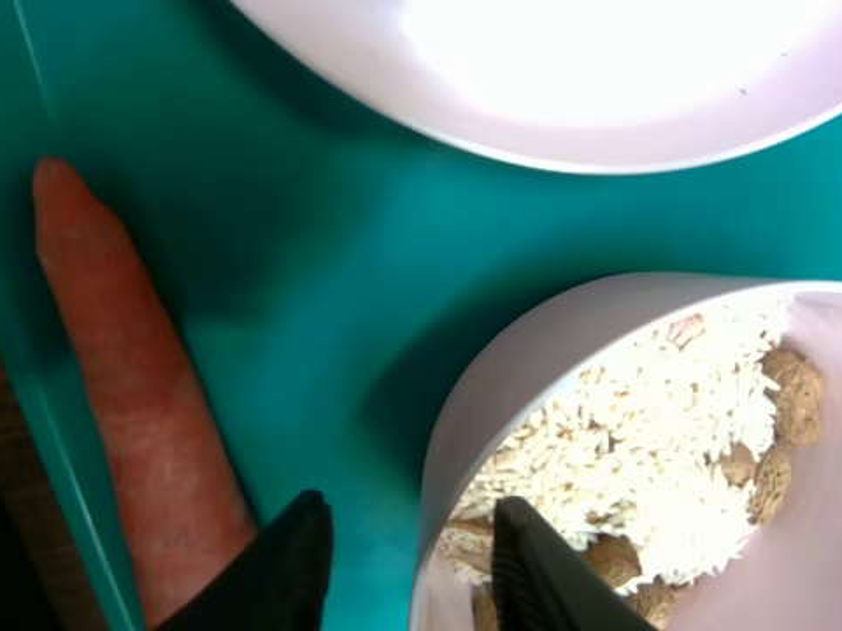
> With x counting up from the image's left edge, would assigning the rice @ (609,458)'s x to the carrot @ (179,500) by mistake give an x that is too small or too large?
too large
> Sweeping the rice @ (609,458) closer to the carrot @ (179,500): fingers go on which side of the rice @ (609,458), right or left, in the camera view?
right
